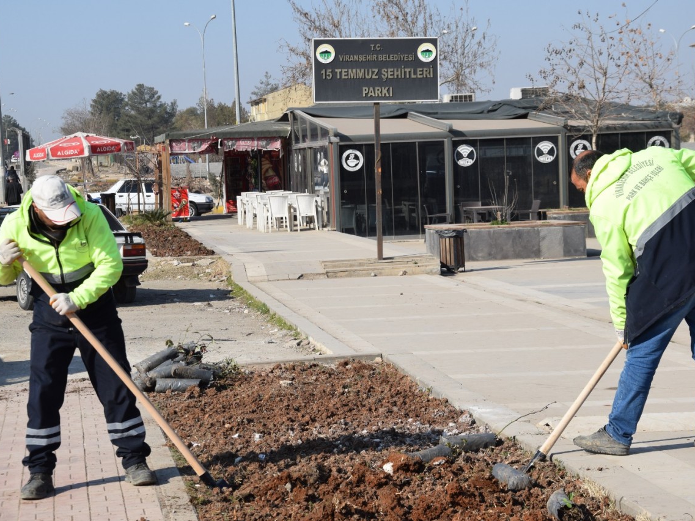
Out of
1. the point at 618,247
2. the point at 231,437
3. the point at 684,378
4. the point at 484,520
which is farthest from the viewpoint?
the point at 684,378

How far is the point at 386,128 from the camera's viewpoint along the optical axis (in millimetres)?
25158

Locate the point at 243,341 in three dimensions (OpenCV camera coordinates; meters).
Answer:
(-1.14, 0.89, 10.22)

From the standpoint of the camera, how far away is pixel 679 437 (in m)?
5.43

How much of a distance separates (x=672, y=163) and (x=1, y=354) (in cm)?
739

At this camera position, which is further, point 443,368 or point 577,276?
point 577,276

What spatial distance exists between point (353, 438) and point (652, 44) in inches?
987

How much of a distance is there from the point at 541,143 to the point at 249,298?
1402cm

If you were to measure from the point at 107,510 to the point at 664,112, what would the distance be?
24.2m

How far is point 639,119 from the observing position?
1025 inches

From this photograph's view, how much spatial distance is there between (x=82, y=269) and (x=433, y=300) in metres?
7.86

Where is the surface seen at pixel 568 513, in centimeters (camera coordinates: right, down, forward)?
(102, 117, 429)

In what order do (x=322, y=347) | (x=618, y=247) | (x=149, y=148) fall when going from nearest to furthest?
1. (x=618, y=247)
2. (x=322, y=347)
3. (x=149, y=148)

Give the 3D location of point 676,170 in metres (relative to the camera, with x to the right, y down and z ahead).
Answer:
(1.74, -0.47, 4.89)

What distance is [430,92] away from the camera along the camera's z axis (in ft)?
54.7

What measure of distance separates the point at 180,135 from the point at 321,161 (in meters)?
7.03

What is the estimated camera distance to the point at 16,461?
5.56 m

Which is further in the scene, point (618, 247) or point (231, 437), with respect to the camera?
point (231, 437)

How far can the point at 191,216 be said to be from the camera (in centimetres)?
3470

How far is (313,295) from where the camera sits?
43.9ft

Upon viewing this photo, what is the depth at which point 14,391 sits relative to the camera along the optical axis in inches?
305

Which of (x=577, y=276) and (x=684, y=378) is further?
(x=577, y=276)

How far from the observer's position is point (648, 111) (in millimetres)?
26690
